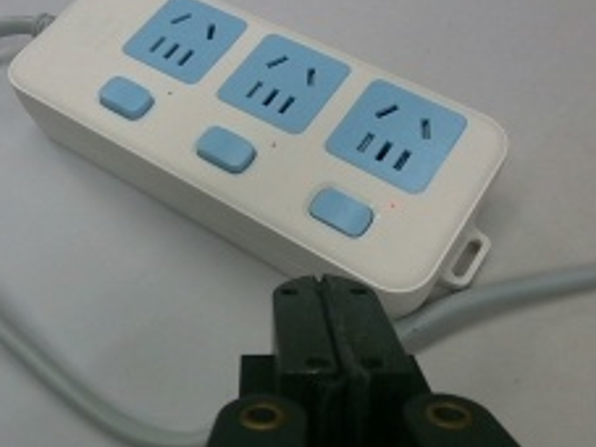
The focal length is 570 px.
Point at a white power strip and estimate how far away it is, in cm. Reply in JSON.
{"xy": [313, 156], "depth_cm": 17.5}
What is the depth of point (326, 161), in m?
0.174
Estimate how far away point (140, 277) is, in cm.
19.4
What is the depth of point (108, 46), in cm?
20.0
